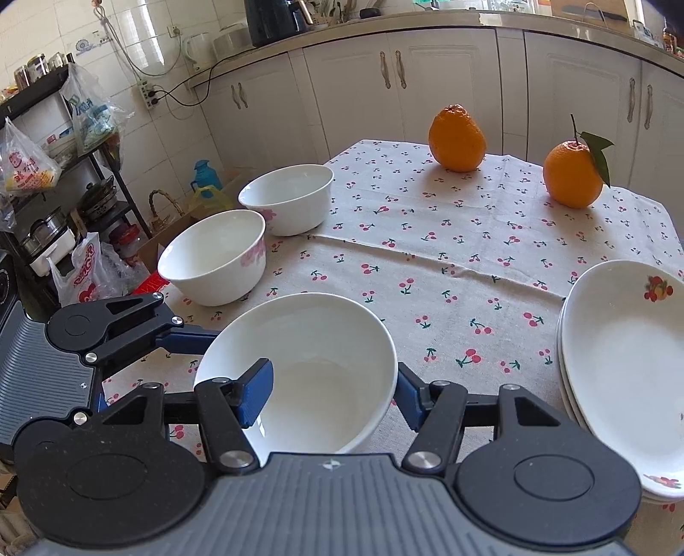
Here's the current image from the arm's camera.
Measure how far the surface at column 302, row 89 and the surface at column 225, row 136 are from each other. Answer: 26.8 inches.
Find the depth of the surface at column 302, row 89. Answer: 44.9 inches.
How far away does the surface at column 162, row 324 sit from the point where this was shot? Answer: 6.9 inches.
Which of these two is further from the camera: the surface at column 213, row 271, the surface at column 364, row 249? Answer: The surface at column 364, row 249.
What's the distance from my viewpoint to the surface at column 186, row 240? Answer: 12.2 inches.
Find the depth of the surface at column 91, row 313. Answer: 6.1 inches.
Less than 40 inches between the lens and the surface at column 225, row 136? Answer yes or no. Answer: No.
